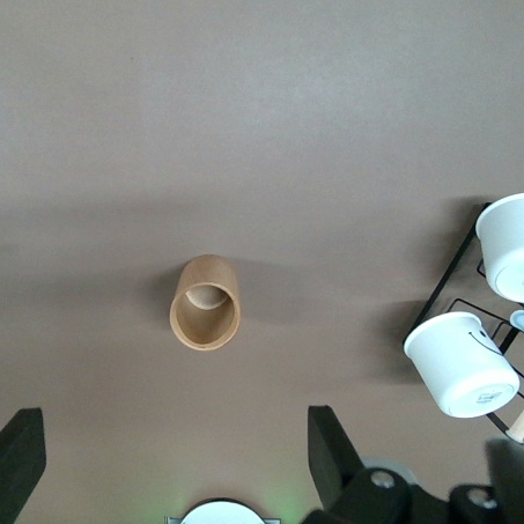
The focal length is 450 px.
With respect to the fingers, the brown cup near (205, 309) is located on the right.
